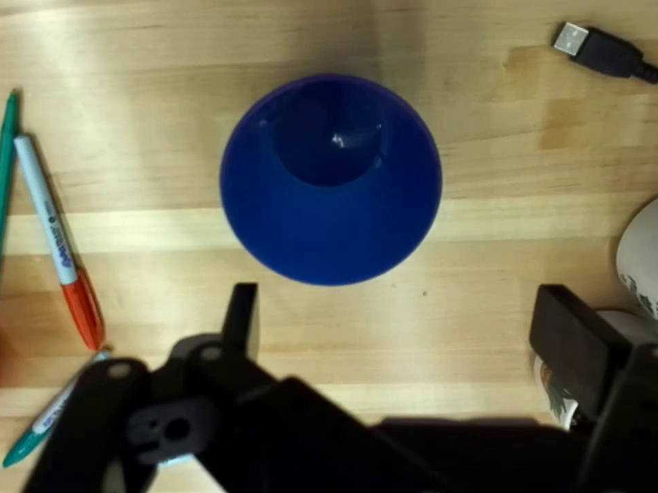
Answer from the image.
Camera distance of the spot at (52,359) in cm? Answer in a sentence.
It's 33.6 centimetres away.
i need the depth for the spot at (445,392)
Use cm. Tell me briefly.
34.7 centimetres, roughly.
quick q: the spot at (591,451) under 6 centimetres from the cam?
no
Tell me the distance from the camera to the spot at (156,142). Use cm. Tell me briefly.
Roughly 27.2 centimetres.
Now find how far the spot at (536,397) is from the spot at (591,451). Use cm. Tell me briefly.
Just about 29.6 centimetres.
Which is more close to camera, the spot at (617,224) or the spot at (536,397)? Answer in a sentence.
That's the spot at (617,224).
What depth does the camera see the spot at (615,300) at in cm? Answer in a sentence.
It's about 31.5 centimetres away.
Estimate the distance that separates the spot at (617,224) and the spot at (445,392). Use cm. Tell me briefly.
About 15.0 centimetres, straight-line.
